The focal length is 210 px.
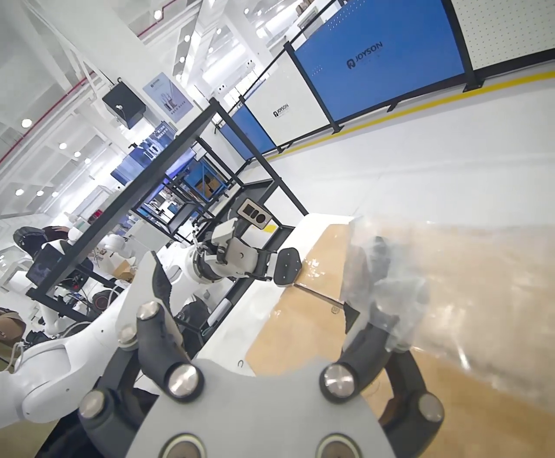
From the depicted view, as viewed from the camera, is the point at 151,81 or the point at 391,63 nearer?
the point at 391,63

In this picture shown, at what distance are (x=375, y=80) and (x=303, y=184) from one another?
3.605 feet

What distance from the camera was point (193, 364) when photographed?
2.46 inches

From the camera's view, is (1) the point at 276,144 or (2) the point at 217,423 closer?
(2) the point at 217,423

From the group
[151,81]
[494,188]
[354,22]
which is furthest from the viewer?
[151,81]

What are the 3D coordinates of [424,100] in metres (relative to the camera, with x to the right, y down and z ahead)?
(1.352, -1.148, 1.765)

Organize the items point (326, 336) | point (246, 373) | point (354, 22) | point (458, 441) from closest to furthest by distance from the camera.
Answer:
point (458, 441), point (326, 336), point (246, 373), point (354, 22)

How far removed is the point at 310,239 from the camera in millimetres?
625

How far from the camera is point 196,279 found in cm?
35.1

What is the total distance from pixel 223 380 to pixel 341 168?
79.17 inches

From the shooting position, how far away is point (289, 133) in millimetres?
2717

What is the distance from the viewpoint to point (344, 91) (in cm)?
193.8

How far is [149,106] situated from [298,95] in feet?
7.547

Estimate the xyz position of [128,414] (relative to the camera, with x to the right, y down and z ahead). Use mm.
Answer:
(-43, 56, 61)

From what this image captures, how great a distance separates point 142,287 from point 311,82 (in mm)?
2476

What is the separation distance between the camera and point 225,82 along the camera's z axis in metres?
4.695

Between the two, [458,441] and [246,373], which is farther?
[246,373]

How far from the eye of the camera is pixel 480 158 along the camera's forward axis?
109.4cm

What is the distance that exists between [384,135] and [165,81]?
313.1cm

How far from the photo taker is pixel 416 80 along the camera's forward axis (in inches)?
62.16

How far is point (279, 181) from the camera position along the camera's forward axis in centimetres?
78.7

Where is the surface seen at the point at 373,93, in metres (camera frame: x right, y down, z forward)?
(0.912, -1.225, 1.830)

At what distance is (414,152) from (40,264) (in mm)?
2463
